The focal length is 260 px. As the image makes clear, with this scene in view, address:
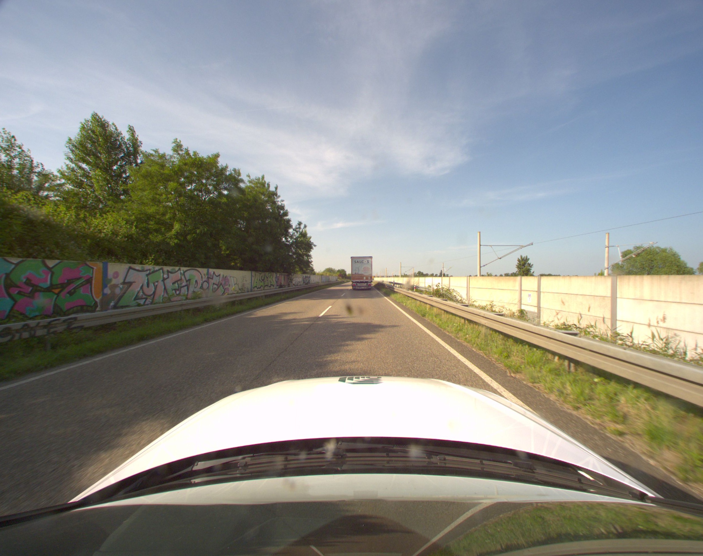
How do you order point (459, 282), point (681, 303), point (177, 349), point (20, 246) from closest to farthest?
point (177, 349) → point (20, 246) → point (681, 303) → point (459, 282)

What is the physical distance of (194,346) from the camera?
5855 millimetres

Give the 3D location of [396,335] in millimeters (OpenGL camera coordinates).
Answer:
(1058, -1524, -6869)

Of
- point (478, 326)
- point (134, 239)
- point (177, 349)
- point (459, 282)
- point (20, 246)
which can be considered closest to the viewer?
point (177, 349)

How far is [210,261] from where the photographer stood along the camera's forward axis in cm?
1775

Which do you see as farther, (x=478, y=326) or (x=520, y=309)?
(x=520, y=309)

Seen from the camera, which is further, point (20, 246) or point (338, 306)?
point (338, 306)

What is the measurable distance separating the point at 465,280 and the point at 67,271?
82.6ft

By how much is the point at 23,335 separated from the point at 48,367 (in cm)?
141

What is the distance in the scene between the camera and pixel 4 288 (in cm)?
651

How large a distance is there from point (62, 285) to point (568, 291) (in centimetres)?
2177

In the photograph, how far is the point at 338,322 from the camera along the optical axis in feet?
29.2

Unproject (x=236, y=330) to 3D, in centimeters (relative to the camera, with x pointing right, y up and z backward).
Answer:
(-351, -157, -770)

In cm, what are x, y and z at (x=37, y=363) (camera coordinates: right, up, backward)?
(-556, -149, -459)

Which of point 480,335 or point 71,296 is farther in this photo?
point 71,296

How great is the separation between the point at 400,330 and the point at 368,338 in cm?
160

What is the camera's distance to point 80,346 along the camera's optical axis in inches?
212

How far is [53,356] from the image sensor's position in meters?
4.82

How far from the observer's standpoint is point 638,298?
11.0 m

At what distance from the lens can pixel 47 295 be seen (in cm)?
741

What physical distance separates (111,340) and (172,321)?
7.97 ft

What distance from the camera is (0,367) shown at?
13.7ft

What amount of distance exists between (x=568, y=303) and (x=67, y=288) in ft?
71.3
